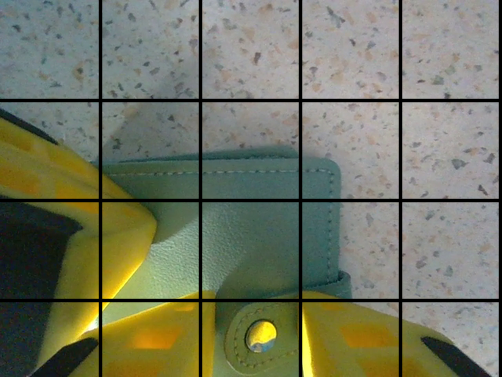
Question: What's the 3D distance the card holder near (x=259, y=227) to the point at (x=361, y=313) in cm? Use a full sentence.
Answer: Between the card holder near (x=259, y=227) and the point at (x=361, y=313), the distance is 3.5cm.

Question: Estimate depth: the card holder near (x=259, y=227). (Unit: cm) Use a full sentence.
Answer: From the lens, the card holder near (x=259, y=227) is about 9.2cm away.

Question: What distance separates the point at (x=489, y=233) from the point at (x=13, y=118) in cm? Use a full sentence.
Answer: The vector from the point at (x=489, y=233) to the point at (x=13, y=118) has a length of 14.5cm.

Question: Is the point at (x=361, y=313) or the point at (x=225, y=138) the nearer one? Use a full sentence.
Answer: Between the point at (x=361, y=313) and the point at (x=225, y=138), the one closer to the camera is the point at (x=361, y=313).

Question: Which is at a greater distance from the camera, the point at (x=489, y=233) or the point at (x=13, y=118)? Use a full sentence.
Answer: Of the point at (x=489, y=233) and the point at (x=13, y=118), the camera is farther from the point at (x=489, y=233).

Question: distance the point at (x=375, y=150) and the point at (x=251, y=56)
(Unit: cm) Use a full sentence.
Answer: The 3D distance between the point at (x=375, y=150) and the point at (x=251, y=56) comes to 4.8cm.

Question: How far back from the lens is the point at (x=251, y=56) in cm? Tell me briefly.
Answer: The point at (x=251, y=56) lies at roughly 9.5cm from the camera.

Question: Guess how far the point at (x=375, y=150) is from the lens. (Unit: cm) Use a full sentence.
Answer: Relative to the camera, the point at (x=375, y=150) sits at a depth of 9.7cm.

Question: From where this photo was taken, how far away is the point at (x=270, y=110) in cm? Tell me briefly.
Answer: The depth at the point at (x=270, y=110) is 9.7cm.

